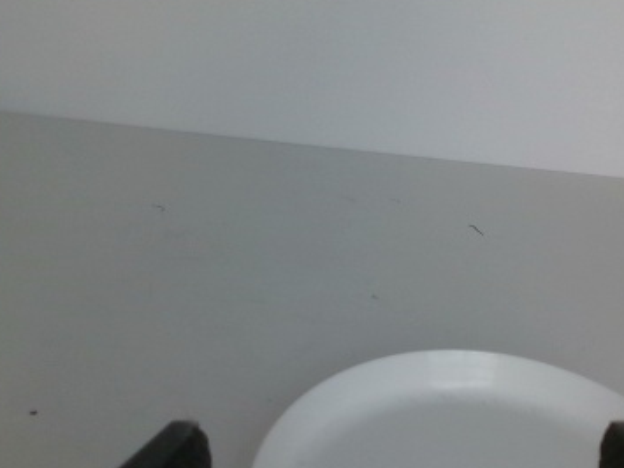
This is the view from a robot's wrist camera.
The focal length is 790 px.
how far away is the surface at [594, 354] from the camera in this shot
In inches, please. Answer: 16.8 in.
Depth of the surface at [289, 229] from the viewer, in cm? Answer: 53.5 cm.
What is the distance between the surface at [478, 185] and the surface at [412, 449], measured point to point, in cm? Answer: 30.7 cm.
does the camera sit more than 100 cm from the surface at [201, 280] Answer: No.
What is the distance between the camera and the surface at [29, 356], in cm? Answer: 40.6 cm.
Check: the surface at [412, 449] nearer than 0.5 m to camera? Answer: Yes.
